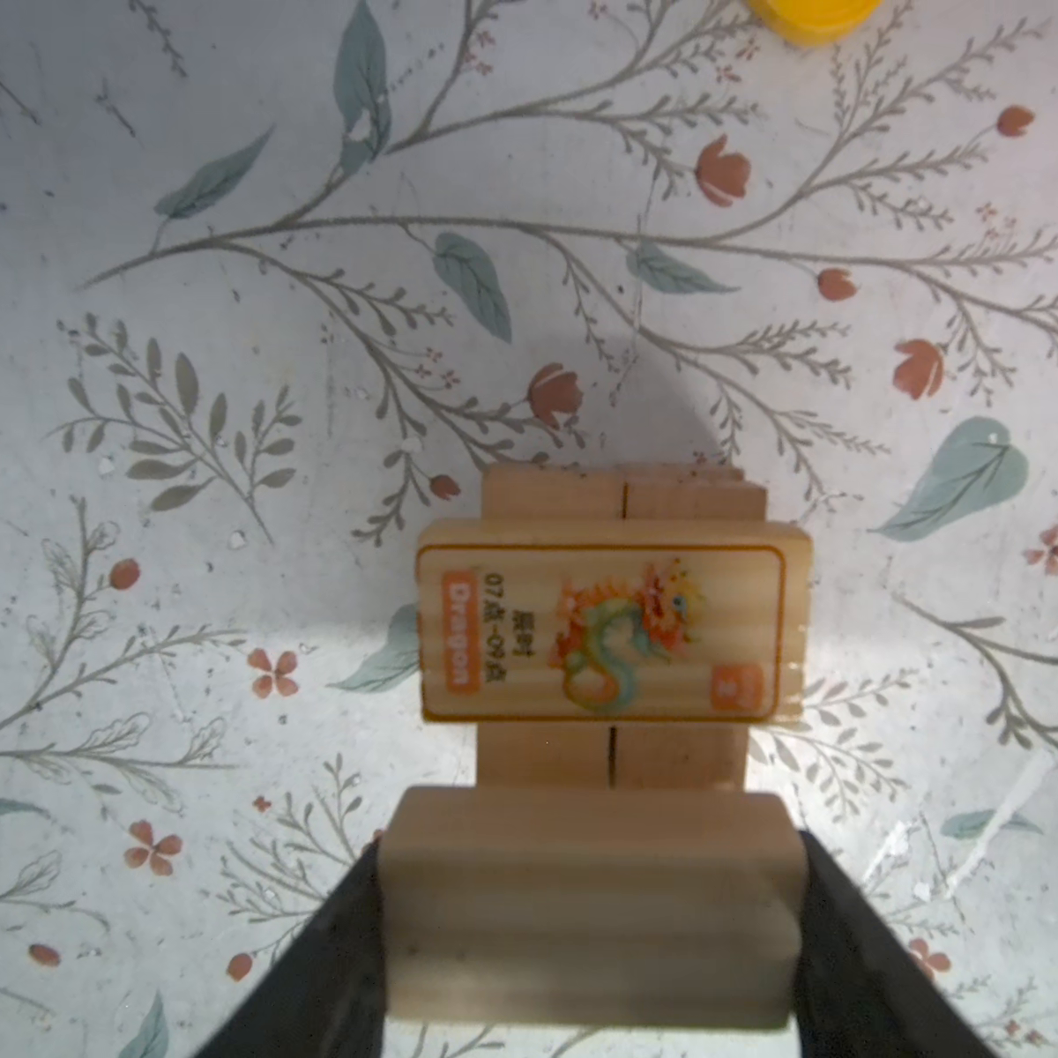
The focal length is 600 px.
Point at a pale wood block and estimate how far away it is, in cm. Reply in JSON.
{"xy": [568, 905], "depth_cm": 8.3}
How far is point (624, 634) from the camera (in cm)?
9.1
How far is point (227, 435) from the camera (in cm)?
12.9
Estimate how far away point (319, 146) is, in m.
0.120
